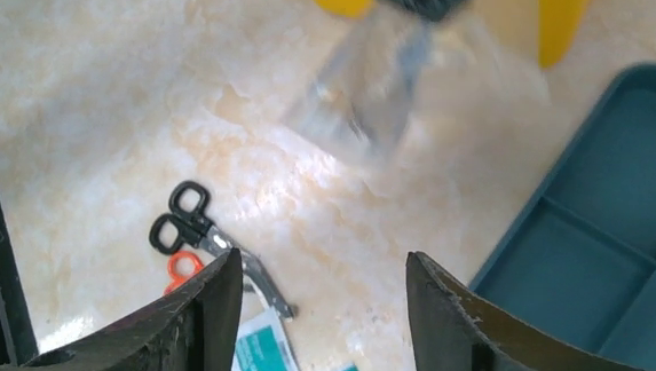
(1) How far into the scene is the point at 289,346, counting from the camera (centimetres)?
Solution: 34.6
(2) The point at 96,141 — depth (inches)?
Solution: 17.9
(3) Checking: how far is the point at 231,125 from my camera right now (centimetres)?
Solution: 41.4
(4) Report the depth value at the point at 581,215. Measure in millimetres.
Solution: 303
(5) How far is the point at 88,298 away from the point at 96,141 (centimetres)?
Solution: 14.1
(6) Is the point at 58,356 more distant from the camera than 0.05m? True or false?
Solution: True
